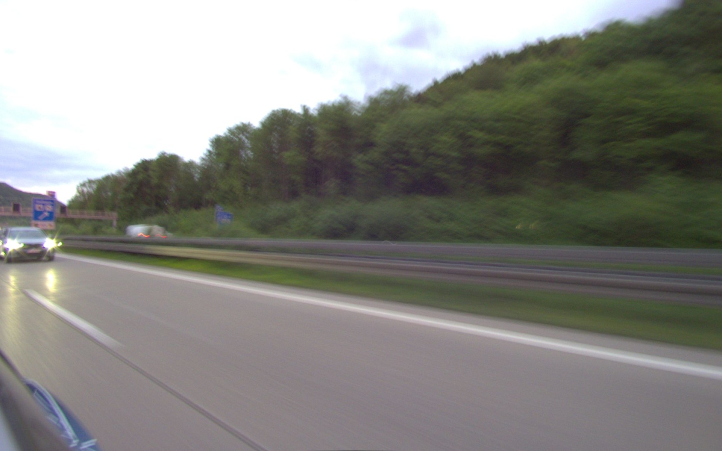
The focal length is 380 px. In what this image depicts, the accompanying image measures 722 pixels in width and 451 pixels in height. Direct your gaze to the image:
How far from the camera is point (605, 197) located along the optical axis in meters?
29.7

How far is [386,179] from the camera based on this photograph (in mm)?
53987

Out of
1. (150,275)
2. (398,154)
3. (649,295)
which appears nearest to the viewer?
(649,295)

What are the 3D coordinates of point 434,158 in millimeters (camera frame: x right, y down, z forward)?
(8465, -6841, 40116)

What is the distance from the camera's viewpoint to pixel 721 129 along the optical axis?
27.1 metres

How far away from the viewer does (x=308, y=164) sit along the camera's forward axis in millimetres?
62060

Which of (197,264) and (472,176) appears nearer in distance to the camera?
(197,264)

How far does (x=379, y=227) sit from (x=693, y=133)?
25.9m

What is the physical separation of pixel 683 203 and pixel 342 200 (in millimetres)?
36825

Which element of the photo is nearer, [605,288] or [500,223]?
[605,288]

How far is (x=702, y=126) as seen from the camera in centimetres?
2917

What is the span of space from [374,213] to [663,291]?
3450cm

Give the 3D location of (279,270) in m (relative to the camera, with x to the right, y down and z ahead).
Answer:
(-2.43, 1.43, 11.99)

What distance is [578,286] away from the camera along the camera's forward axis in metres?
5.90

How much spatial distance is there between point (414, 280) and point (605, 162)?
3138 centimetres

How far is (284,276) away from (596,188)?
32.6 metres

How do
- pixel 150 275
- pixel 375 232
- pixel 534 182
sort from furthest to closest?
pixel 375 232 > pixel 534 182 > pixel 150 275

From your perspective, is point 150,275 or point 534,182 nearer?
point 150,275

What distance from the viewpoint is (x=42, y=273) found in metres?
13.6

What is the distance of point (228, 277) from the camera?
39.0 feet

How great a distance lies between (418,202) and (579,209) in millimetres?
16077

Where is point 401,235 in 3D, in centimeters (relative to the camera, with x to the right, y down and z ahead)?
(472, 113, 3883)

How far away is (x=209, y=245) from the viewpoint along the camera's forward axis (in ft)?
48.0
